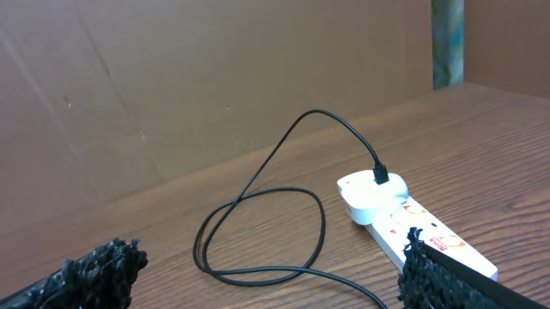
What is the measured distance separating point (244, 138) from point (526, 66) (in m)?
0.55

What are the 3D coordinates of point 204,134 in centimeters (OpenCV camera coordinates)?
(-14.9, -4.2, 61.0)

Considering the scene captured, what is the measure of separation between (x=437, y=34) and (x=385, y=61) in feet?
0.44

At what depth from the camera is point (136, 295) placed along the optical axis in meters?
0.35

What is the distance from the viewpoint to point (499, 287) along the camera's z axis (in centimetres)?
6.3

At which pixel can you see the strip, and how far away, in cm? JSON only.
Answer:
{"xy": [443, 243], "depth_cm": 25.9}

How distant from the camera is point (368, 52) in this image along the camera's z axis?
1.954 feet

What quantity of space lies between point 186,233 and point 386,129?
413 millimetres

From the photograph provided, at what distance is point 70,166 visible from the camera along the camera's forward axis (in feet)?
1.95

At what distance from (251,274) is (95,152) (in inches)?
18.21

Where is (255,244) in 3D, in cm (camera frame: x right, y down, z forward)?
(-2.2, 12.0, 36.8)

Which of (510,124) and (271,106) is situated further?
(271,106)

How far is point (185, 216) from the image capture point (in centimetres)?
47.9

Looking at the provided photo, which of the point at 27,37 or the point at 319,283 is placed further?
the point at 27,37

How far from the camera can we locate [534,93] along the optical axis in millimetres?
494

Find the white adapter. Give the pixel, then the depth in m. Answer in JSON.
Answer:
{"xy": [373, 196], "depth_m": 0.301}

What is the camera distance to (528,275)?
0.779 feet

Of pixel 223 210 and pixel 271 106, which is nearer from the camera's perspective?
pixel 223 210

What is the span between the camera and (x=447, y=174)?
378 millimetres
